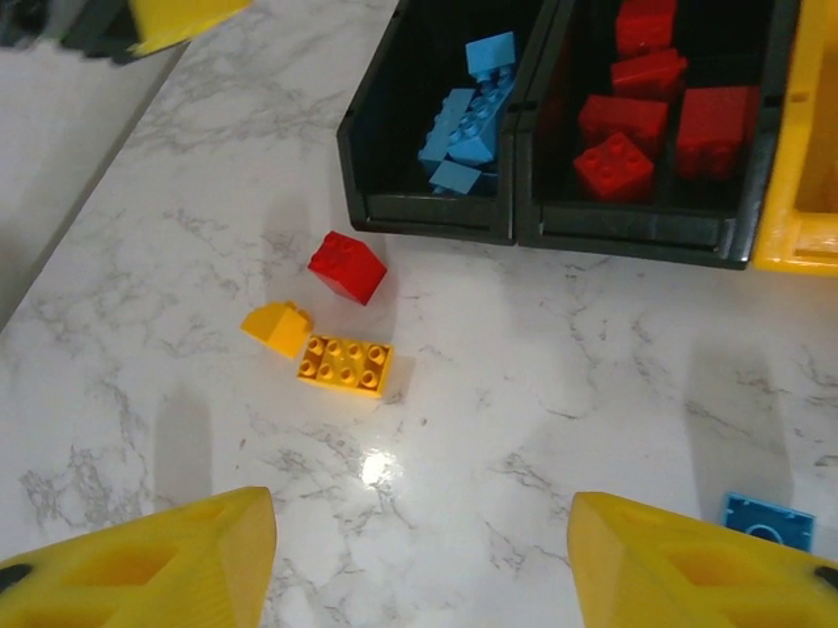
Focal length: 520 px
if the hand moves 20 inches straight ahead, does it still fall short of the red brick near (346, 266)
(yes/no) -> No
What forward distance along the tool axis separates the fingertips from the flat yellow brick near (346, 363)? Report lengths in inches. -> 8.5 inches
The small yellow brick near (276, 325): nearer than 7 inches to the end effector's fingertips? (yes/no) -> No
Approach-axis distance from fingertips to the blue brick near (769, 518), please. Report lengths in inches. -> 3.6 inches
Do I correct left or right to get aligned with the red brick near (346, 266)? -> Left
which direction should the robot hand go, and how much, to face the blue brick near (769, 518) straight on
Report lengths in inches. -> Right by 5.7 inches and down by 3.7 inches
Right or left: which way to slide the gripper toward the flat yellow brick near (346, 363)? -> Left
